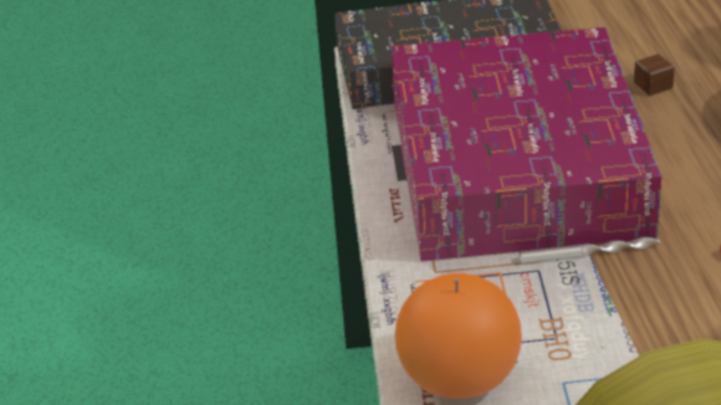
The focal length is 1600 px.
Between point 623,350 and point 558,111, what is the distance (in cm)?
20.8

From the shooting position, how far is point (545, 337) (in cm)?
108.0

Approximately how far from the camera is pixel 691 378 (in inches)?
24.73

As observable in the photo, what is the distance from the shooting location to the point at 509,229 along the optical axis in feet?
3.73

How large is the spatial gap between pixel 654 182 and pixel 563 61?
0.16 m

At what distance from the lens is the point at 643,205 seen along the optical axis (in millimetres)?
1132

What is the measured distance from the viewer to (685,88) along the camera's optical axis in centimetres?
129.9

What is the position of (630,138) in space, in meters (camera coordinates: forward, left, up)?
(1.153, -0.196, 0.046)

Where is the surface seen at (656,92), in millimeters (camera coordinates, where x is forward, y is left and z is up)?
(1293, -241, 89)

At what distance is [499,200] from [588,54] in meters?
0.19

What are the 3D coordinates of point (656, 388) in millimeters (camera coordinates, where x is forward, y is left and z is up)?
(627, -117, -73)

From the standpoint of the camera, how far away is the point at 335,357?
6.432 ft

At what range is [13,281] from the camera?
2.11 meters

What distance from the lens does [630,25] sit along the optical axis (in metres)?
1.38

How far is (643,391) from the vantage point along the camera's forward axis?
629mm

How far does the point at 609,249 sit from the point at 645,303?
5.7 centimetres
